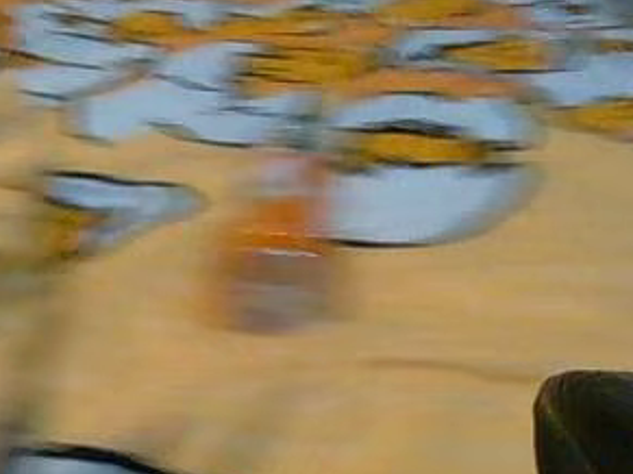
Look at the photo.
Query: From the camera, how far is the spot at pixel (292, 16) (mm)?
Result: 977 millimetres
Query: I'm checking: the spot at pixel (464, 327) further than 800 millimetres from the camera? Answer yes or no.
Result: no
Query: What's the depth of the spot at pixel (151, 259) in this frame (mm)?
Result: 451 millimetres
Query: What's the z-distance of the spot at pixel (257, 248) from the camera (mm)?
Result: 413 millimetres
